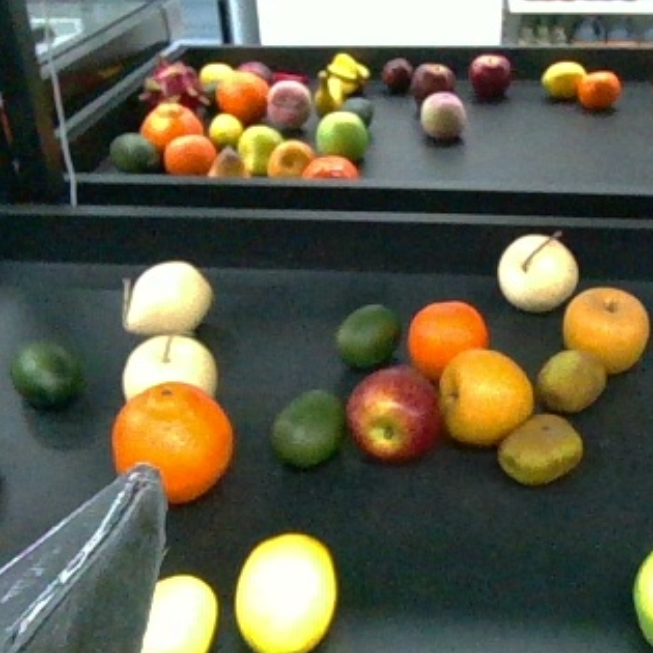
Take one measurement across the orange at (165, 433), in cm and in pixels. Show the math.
Actual size ~ 9.6 cm
Opposite edges: (123, 408), (226, 470)
Size in the image = sqrt((226 - 123)**2 + (470 - 408)**2) = 120 px
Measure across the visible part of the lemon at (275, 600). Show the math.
Actual size ~ 6.6 cm
Opposite edges: (237, 612), (334, 583)
Size in the image = sqrt((334 - 237)**2 + (612 - 583)**2) = 101 px
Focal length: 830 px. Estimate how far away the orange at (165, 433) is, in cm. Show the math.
Distance from the camera = focal length * actual size / size in the image = 830 * 9.6 / 120 = 66.4 cm
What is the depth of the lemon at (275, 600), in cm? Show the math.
Distance from the camera = focal length * actual size / size in the image = 830 * 6.6 / 101 = 54.2 cm
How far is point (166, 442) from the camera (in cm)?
64.0
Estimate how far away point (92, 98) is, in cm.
151.5
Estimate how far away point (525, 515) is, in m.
0.67
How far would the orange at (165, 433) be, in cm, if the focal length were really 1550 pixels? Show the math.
Distance from the camera = focal length * actual size / size in the image = 1550 * 9.6 / 120 = 124.0 cm
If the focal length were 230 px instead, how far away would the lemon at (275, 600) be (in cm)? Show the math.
Distance from the camera = focal length * actual size / size in the image = 230 * 6.6 / 101 = 15.0 cm
